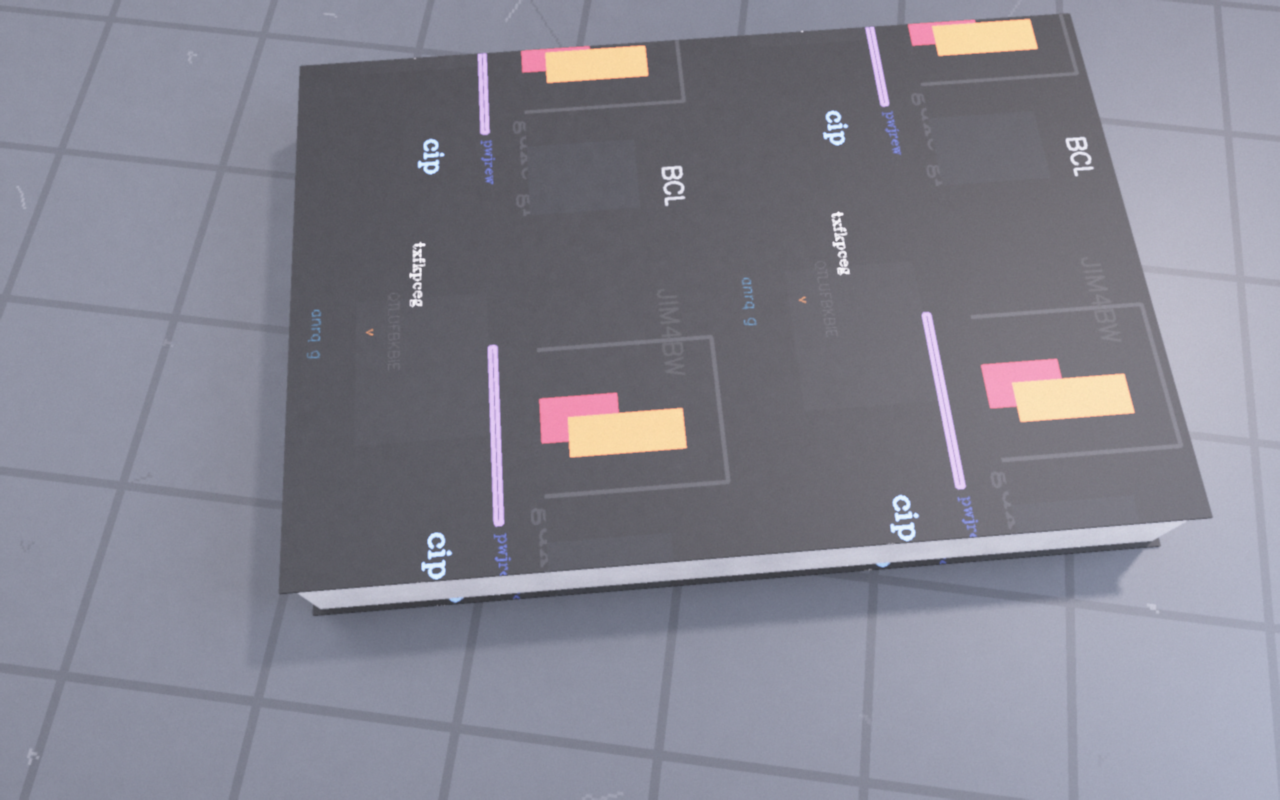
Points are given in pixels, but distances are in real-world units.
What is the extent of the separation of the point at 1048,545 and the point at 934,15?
0.577ft

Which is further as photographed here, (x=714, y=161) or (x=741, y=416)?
(x=714, y=161)

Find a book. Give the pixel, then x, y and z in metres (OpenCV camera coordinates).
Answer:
[715,318], at (0.019, -0.021, 0.279)

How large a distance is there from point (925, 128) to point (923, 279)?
1.85 inches

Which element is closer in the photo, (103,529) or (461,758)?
(461,758)

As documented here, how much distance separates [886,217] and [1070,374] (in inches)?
2.44

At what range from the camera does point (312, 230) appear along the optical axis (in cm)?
28.8

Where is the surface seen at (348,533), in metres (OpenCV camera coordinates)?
(-0.069, 0.032, 0.258)

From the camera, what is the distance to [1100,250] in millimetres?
286

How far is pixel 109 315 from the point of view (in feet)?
1.022

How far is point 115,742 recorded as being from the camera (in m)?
0.269

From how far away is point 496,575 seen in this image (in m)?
0.254

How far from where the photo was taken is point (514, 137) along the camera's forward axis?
29.9 centimetres

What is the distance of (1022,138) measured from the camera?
0.979 ft

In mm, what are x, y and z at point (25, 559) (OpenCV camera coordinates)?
(-161, 42, 286)

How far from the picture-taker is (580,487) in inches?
10.32

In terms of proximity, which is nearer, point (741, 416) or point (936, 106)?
point (741, 416)

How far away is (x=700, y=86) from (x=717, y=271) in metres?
0.058
